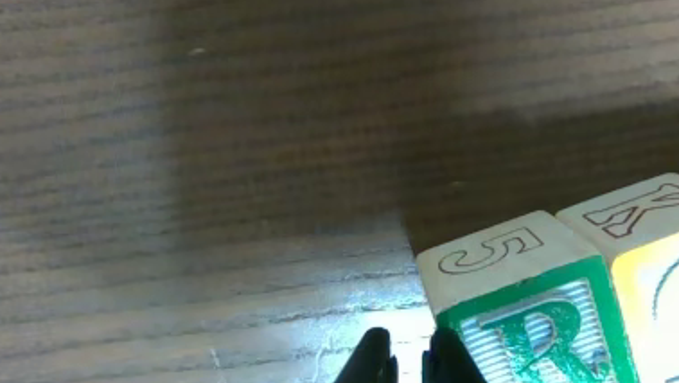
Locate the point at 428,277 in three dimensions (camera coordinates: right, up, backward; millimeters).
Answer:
(17, -16, -109)

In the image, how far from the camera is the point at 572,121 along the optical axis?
117 mm

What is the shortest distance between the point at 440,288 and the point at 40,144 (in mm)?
83

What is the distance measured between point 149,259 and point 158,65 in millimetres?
40

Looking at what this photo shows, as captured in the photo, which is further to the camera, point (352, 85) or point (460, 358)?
point (352, 85)

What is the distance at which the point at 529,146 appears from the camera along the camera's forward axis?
118 mm

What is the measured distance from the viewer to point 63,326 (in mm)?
129

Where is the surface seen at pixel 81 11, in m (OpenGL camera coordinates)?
(-0.049, 0.034, -0.115)

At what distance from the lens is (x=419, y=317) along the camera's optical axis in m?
0.127

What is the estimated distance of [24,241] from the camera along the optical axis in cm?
12.5

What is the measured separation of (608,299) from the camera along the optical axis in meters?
0.092

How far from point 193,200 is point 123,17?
0.125 ft

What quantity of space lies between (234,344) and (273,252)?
0.072 ft

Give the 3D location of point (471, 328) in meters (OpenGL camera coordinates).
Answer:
(0.022, -0.022, -0.094)

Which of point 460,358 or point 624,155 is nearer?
point 460,358

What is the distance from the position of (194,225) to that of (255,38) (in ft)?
0.131

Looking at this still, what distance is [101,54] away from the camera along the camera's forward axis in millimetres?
117

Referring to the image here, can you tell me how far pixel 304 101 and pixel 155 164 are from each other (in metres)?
0.032

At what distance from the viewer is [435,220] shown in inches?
4.81

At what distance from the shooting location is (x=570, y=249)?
0.098 meters

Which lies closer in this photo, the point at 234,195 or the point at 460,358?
the point at 460,358
